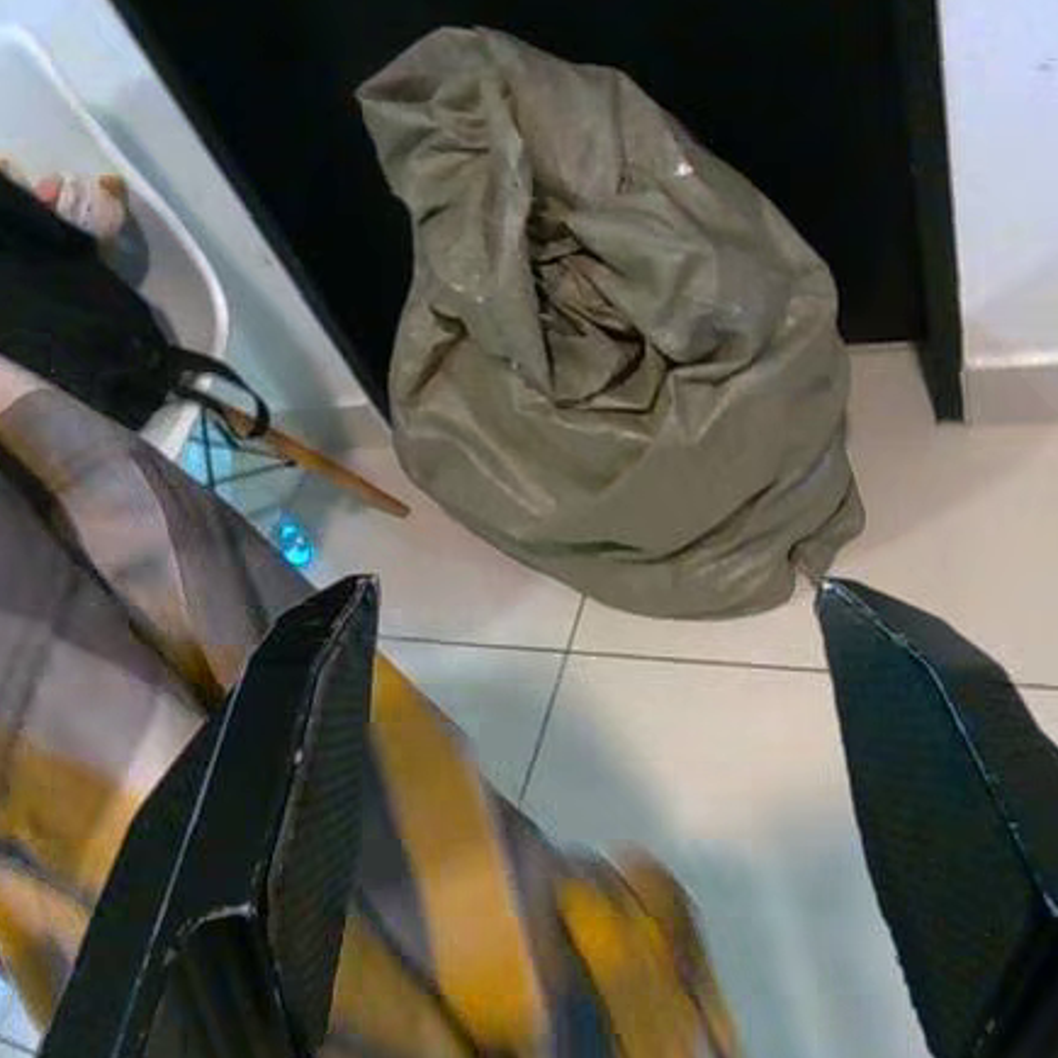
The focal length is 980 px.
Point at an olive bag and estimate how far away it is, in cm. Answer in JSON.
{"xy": [616, 341], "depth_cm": 93.6}
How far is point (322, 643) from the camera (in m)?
0.09
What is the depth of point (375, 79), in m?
1.03
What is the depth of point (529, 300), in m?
0.91
